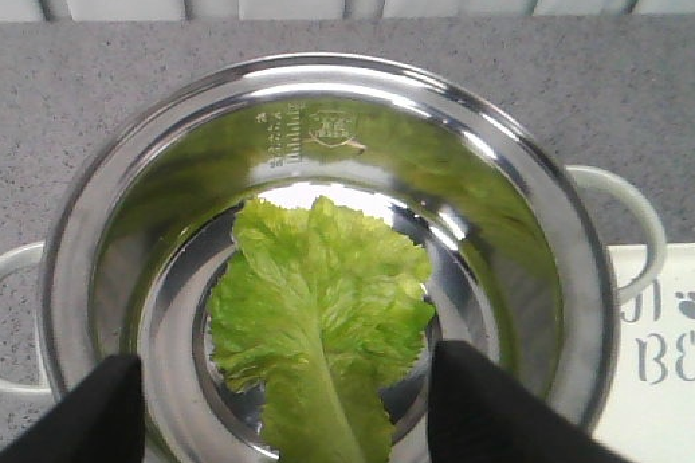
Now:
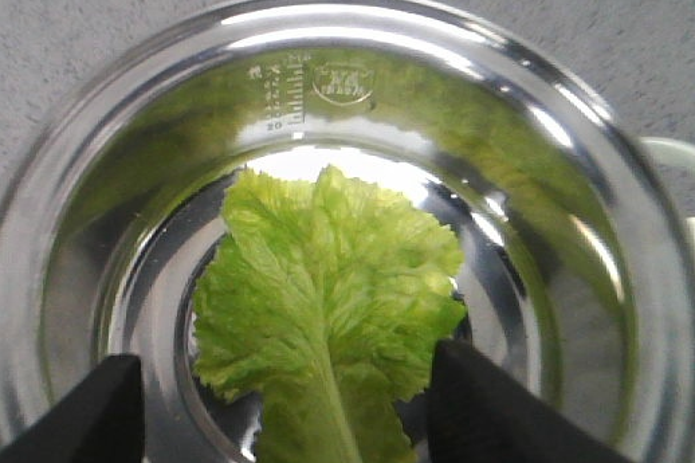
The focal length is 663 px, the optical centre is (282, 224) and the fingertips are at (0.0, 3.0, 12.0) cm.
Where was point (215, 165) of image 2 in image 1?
[227, 197]
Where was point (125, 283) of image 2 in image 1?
[151, 292]
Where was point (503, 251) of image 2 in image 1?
[466, 266]
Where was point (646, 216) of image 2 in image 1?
[568, 224]
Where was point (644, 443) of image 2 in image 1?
[565, 388]
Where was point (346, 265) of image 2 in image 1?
[336, 274]
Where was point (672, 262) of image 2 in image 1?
[588, 254]
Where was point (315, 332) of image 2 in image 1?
[310, 326]
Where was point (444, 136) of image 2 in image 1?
[414, 171]
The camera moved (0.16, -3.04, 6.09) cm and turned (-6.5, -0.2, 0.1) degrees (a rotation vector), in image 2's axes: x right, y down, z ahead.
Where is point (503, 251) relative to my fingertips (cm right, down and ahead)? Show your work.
Same point in image 1: (466, 266)
Lens distortion: small
Without the rotation = (466, 266) rotated by (6.5, 0.2, -0.1) degrees = (468, 190)
Disparity in y = 190 - 251 = -61 px
Pixels from centre = 190 - 224 = -34 px
Depth = (focal length · move down - pixels from centre · move ahead) / disparity = (663 · (-3.04) - (-34) · 6.09) / (-61) = (-2015.52 - (-207.06)) / (-61) = -1808.46 / (-61) = 29.6 cm
Right of the camera = (x - centre x) · depth / focal length = (503 - 282) · 29.6 / 663 = 9.9 cm
Down from the camera = (y - centre y) · depth / focal length = (251 - 224) · 29.6 / 663 = 1.2 cm
Offset = (right, down, depth) - fingertips = (9.9, 1.2, 29.6) - (0.0, 3.0, 12.0) = (9.9, -1.8, 17.6) cm
Would closing now pinch that exact spot? no
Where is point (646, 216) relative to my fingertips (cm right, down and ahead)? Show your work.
Same point in image 1: (568, 224)
Lens distortion: small
Without the rotation = (568, 224) rotated by (6.5, 0.2, -0.1) degrees = (573, 148)
Disparity in x = 573 - 646 = -73 px
Pixels from centre = 573 - 282 = 291 px
Depth = (focal length · move right - pixels from centre · move ahead) / disparity = (663 · 0.16 - 291 · 6.09) / (-73) = (106.08 - 1772.19) / (-73) = -1666.11 / (-73) = 22.8 cm
Right of the camera ≈ 12.4 cm
Down from the camera ≈ -0.3 cm
Offset = (right, down, depth) - fingertips = (12.4, -0.3, 22.8) - (0.0, 3.0, 12.0) = (12.4, -3.3, 10.8) cm
Would closing now pinch that exact spot? no
